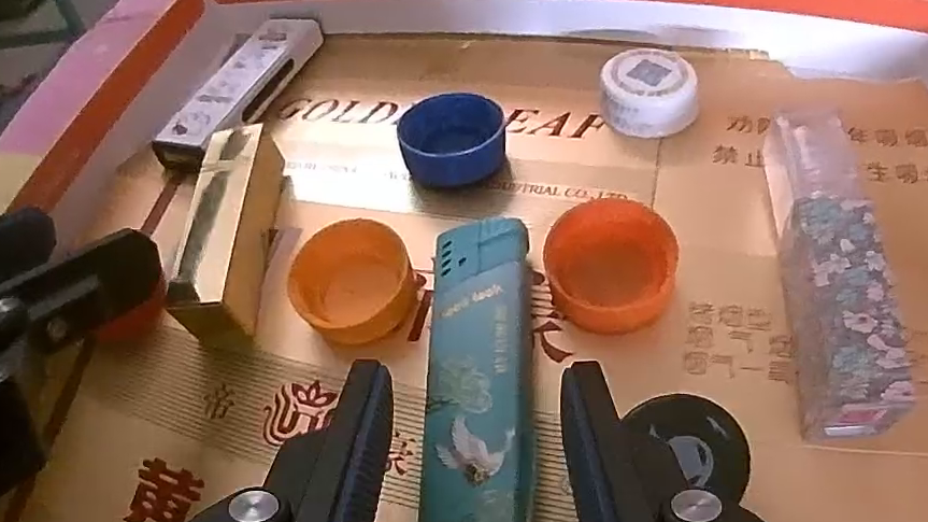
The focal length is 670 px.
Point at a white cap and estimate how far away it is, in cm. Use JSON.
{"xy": [645, 89], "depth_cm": 18.4}
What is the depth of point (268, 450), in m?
0.143
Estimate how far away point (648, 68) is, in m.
0.191
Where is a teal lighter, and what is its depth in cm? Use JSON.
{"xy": [479, 449], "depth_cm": 12.4}
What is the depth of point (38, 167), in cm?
18.3
